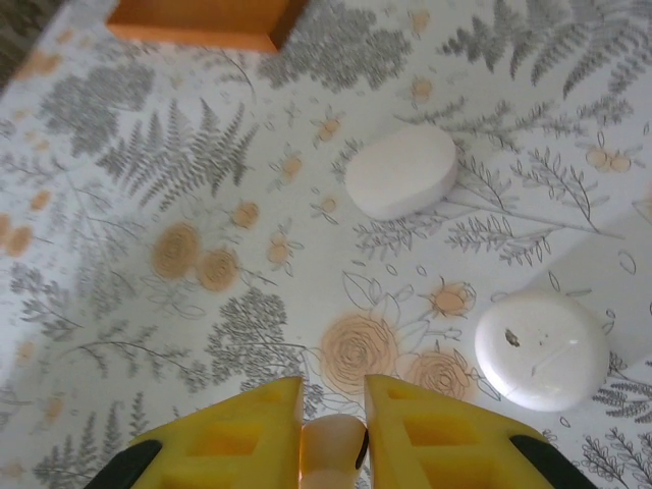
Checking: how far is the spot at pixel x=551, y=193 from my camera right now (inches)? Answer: about 7.8 inches
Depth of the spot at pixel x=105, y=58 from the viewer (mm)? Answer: about 397 millimeters
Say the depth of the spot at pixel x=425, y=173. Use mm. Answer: about 197 millimeters
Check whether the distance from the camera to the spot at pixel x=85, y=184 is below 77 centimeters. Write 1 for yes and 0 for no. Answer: 1
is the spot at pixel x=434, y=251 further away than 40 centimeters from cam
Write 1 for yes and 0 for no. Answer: 0
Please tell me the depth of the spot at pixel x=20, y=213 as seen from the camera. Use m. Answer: about 0.355 meters
